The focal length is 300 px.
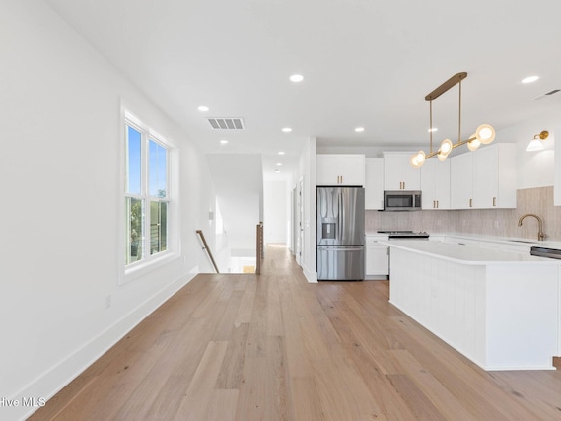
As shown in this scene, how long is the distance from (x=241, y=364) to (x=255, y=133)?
3746 millimetres

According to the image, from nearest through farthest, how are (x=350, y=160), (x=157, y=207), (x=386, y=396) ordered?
(x=386, y=396)
(x=157, y=207)
(x=350, y=160)

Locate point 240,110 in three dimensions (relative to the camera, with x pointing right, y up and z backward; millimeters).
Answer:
(-555, 1354, -4005)

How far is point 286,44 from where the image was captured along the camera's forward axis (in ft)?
8.08

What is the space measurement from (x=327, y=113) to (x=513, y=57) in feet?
6.74

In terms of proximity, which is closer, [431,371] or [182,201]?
[431,371]

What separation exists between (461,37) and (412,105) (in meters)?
1.55

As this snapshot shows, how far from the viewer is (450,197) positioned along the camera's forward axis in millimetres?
5826

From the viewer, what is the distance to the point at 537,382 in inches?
90.0

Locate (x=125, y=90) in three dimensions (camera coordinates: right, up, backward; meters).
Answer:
(-1.63, 1.26, -3.06)

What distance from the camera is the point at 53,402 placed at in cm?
193

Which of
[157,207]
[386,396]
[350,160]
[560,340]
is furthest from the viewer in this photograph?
[350,160]

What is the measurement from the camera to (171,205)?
4.73 meters

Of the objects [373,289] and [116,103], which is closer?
[116,103]

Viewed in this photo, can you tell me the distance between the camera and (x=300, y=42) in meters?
2.44

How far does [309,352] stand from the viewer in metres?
2.68

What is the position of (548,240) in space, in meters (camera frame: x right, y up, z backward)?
(3.75, -0.41, -4.25)

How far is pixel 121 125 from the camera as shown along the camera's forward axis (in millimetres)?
2967

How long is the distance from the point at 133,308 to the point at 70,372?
3.49ft

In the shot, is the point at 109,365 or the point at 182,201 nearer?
the point at 109,365

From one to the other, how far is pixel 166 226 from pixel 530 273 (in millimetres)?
4475

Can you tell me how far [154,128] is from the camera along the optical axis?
3.83 meters

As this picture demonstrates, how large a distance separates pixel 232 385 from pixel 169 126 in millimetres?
3618
